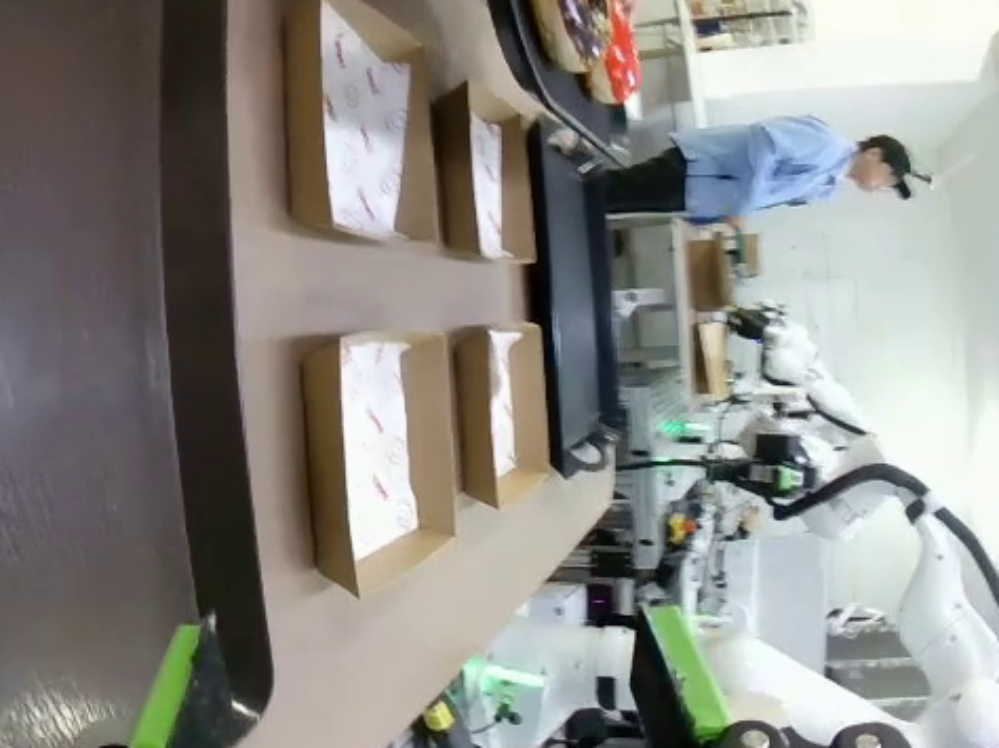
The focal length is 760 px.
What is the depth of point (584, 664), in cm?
96.4
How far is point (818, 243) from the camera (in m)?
4.340
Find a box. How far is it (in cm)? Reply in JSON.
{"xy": [346, 561], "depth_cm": 42.0}
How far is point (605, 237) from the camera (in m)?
1.013
